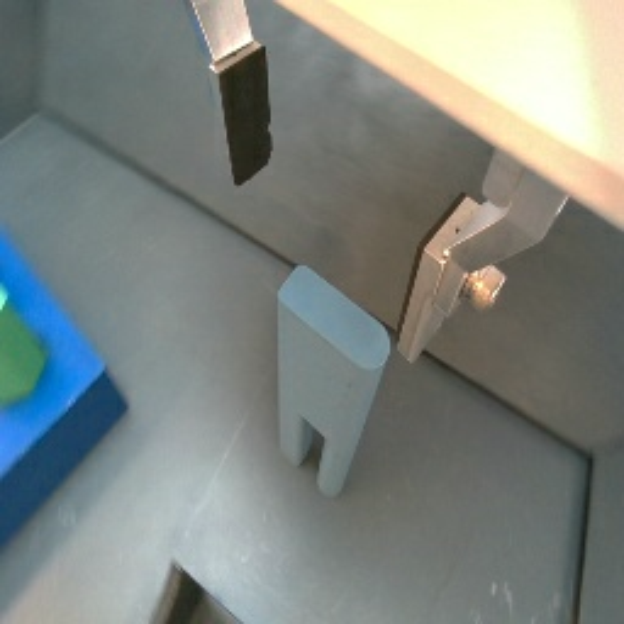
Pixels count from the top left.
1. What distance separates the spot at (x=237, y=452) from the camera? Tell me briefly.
From the lens, the spot at (x=237, y=452) is about 29.3 cm away.
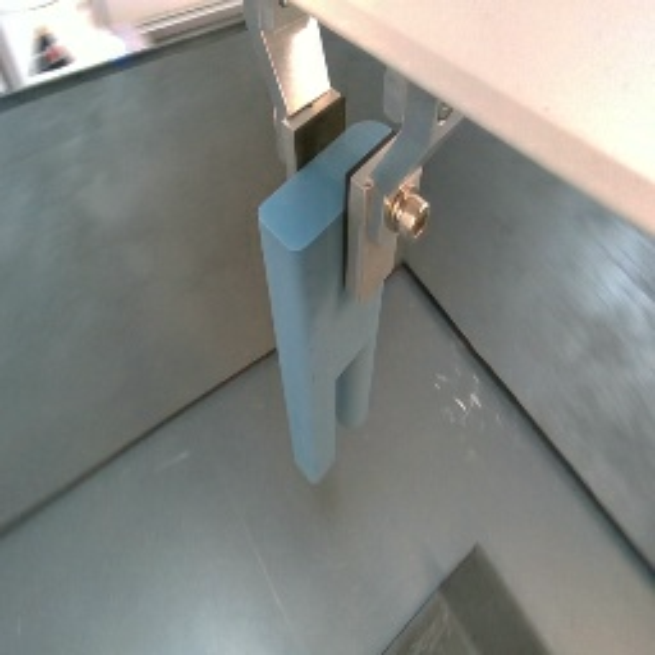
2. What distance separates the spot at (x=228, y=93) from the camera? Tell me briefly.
From the lens, the spot at (x=228, y=93) is about 34.2 cm away.
